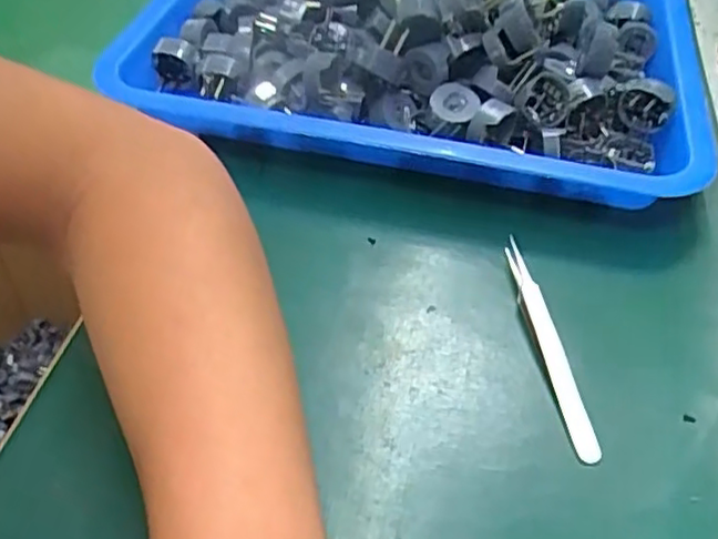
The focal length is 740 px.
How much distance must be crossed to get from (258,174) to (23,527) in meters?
0.209

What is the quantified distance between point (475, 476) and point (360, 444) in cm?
4.5

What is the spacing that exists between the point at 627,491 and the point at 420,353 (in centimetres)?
9.6

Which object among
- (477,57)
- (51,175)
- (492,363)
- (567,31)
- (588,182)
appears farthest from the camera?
(567,31)

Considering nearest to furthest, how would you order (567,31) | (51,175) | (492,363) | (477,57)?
(51,175) < (492,363) < (477,57) < (567,31)

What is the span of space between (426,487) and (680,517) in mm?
90

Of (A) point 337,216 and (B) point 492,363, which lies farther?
(A) point 337,216

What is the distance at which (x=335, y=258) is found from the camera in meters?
0.359

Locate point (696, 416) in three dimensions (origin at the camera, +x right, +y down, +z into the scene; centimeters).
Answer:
(13.4, 5.8, 29.5)

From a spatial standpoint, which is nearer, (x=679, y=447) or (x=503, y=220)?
(x=679, y=447)

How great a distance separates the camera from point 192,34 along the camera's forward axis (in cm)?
44.4

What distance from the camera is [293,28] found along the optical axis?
0.442 meters

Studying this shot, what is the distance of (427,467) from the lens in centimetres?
27.7

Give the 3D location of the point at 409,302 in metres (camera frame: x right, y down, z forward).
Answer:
(0.023, 0.015, 0.336)

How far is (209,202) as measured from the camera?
0.287m

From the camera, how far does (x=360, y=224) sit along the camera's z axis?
0.377 m

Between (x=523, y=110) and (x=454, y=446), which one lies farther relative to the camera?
(x=523, y=110)

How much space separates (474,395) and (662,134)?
20.4 centimetres

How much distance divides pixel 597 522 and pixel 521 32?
249 millimetres

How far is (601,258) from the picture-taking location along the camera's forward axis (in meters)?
0.364

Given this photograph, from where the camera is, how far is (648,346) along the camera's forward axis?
323 mm

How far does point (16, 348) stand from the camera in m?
1.179

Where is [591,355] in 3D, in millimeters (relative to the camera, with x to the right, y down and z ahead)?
(101, 37, 321)
